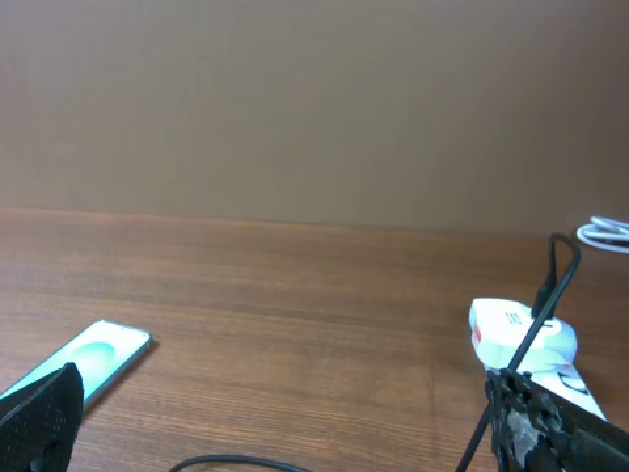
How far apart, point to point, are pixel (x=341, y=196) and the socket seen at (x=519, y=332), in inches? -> 13.4
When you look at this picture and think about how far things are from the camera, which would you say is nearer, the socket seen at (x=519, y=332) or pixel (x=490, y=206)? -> socket seen at (x=519, y=332)
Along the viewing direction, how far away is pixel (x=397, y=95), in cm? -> 55.5
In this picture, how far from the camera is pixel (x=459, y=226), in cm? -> 62.7
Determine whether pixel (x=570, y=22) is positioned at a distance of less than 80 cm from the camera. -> yes
